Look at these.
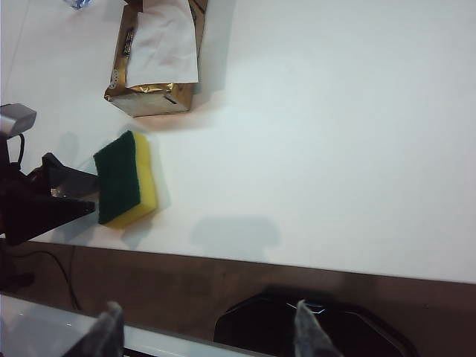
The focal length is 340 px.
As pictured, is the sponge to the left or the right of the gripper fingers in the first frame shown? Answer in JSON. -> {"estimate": "left"}
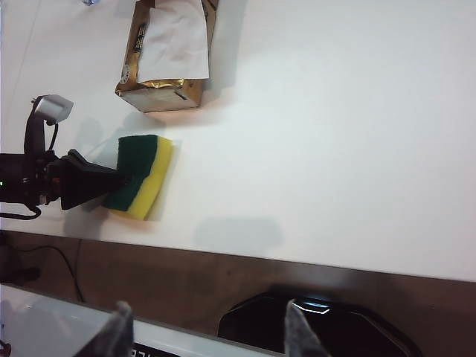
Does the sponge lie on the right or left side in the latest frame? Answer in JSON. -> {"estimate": "left"}
